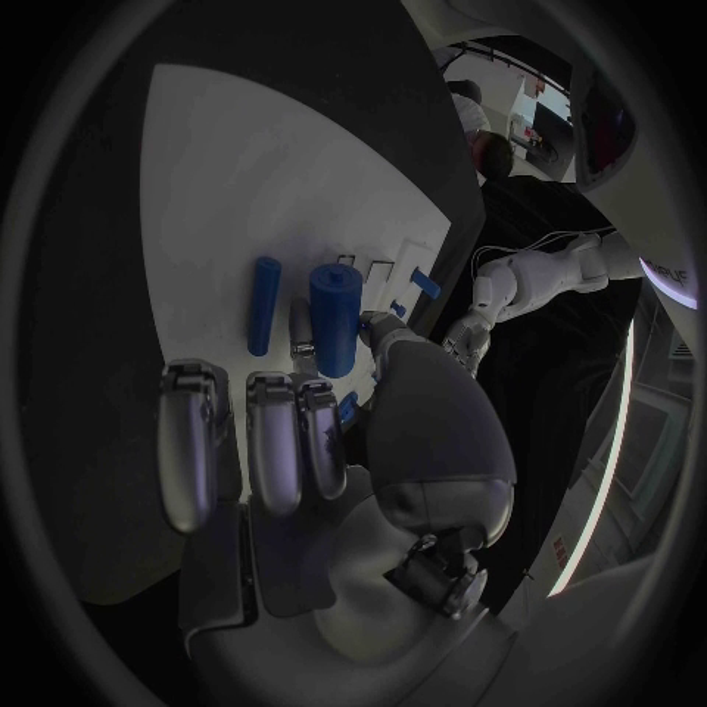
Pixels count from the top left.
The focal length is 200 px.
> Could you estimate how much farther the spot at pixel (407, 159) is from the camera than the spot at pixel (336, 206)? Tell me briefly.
Looks like 21 mm.
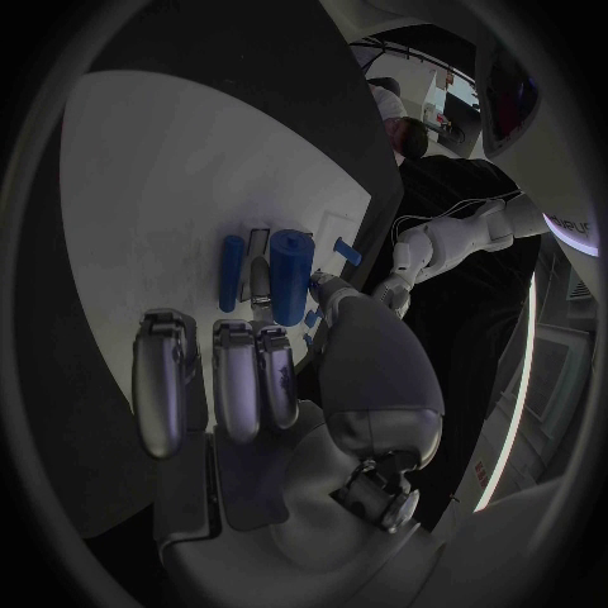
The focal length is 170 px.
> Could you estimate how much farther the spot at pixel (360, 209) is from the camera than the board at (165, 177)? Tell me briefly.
Looks like 222 mm.
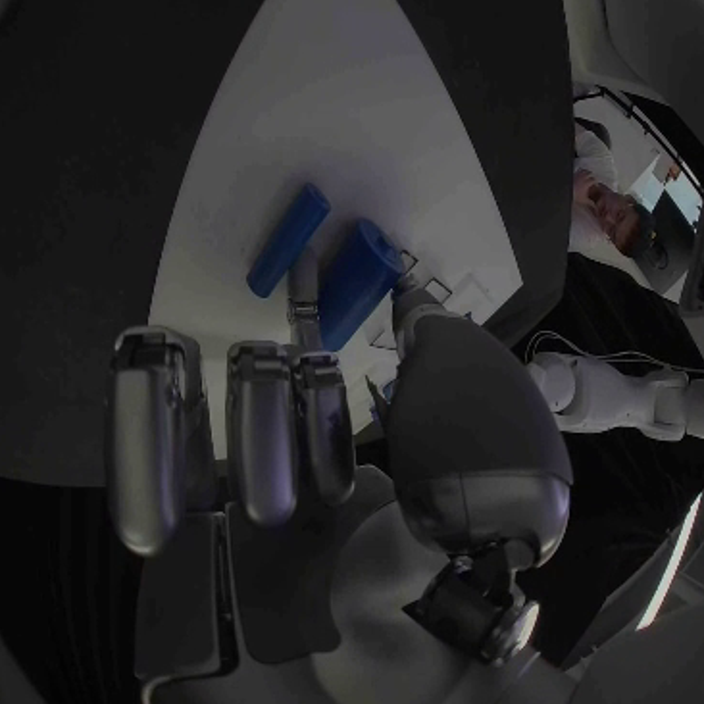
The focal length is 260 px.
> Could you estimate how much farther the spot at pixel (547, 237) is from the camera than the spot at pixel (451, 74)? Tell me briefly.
Looks like 171 mm.
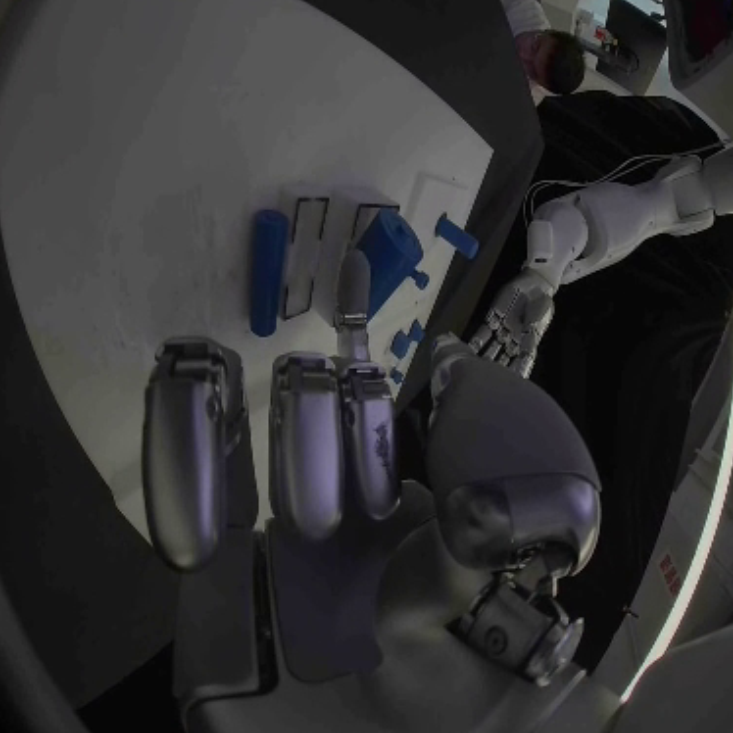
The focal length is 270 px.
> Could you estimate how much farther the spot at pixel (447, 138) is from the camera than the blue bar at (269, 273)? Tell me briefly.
Looks like 63 mm.
